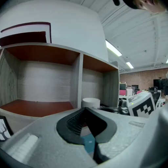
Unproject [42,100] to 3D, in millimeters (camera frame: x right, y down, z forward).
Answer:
(-203, 84, 199)

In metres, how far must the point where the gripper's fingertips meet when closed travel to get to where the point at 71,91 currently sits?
0.143

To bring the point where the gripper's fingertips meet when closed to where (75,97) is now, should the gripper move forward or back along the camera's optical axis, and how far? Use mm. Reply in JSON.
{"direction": "forward", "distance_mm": 51}

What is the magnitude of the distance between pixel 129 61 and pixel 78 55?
3402 mm

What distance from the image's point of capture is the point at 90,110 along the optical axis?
3.50 inches

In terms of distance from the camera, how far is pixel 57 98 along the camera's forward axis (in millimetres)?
233

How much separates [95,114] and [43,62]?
0.303 m

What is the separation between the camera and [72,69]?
0.733 feet

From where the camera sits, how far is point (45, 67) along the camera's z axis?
20.6 centimetres

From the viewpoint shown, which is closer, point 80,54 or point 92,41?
point 80,54

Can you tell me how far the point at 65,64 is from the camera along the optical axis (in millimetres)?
249

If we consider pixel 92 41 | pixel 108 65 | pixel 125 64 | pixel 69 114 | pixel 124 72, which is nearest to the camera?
pixel 69 114

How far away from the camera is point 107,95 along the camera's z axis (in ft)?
1.085

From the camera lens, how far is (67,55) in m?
0.164

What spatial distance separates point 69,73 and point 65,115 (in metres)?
0.225

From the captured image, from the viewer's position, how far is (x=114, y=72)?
0.288 m

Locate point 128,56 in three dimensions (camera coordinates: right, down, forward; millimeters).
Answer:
(2549, -1596, 2043)

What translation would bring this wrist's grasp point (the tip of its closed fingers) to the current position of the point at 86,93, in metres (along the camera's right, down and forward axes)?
(0.005, 0.008, 0.200)

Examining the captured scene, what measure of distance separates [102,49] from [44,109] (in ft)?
1.911

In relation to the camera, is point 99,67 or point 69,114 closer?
point 69,114

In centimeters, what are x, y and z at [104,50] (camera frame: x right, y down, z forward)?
(20.2, -32.8, 40.7)

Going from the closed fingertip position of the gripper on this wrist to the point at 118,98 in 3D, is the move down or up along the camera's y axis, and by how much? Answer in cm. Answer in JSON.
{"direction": "down", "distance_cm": 3.9}

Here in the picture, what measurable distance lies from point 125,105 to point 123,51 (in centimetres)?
306.7

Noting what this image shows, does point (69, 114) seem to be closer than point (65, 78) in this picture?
Yes

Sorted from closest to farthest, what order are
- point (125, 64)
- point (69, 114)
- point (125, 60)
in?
point (69, 114) → point (125, 60) → point (125, 64)

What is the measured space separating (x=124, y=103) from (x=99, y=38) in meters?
0.592

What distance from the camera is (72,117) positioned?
0.069 meters
